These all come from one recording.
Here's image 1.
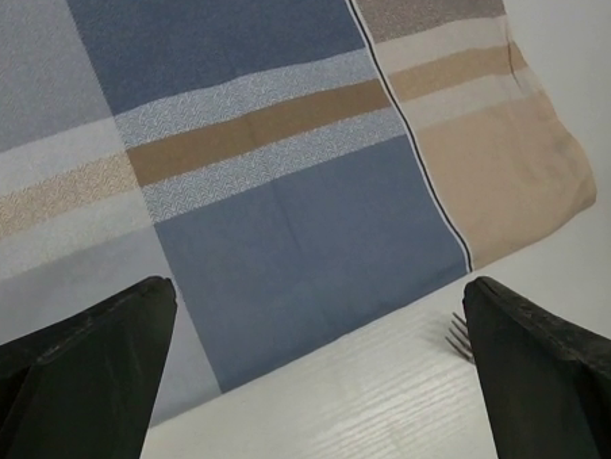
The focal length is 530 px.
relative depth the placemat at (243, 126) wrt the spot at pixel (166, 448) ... 5 centimeters
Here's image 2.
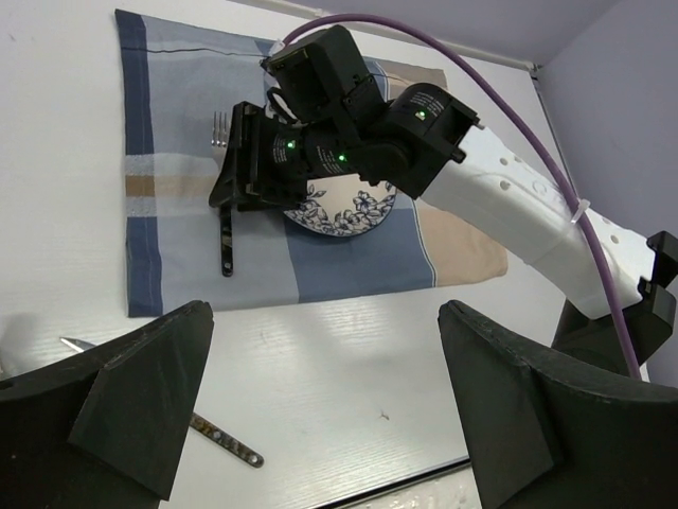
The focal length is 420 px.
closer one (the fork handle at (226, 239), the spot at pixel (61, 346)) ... The spot at pixel (61, 346)
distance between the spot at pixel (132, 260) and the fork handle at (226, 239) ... 10 centimeters
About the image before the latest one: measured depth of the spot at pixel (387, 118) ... 42 centimeters
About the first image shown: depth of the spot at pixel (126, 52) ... 37 centimeters
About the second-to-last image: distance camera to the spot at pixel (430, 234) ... 41 centimeters
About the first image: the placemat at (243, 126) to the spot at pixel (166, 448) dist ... 22 centimeters
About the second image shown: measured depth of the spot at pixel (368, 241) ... 57 centimeters
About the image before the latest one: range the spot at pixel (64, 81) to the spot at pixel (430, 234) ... 28 centimeters
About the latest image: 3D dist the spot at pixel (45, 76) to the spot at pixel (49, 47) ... 4 centimeters
